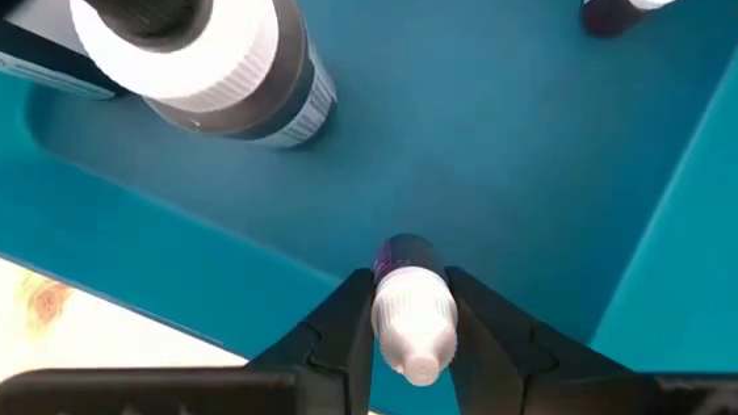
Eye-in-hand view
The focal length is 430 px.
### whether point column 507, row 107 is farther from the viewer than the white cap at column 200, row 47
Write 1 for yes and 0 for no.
1

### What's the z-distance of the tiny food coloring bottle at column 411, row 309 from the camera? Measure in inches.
Around 3.2 in.

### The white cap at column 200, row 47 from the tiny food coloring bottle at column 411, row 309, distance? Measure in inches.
That's roughly 2.3 in.

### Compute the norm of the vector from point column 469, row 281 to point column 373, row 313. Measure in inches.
Close to 0.9 in.

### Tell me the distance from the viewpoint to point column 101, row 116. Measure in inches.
6.3 in from the camera.

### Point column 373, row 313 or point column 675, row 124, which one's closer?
Point column 373, row 313, by the look of it.

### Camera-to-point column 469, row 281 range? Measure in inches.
3.8 in.

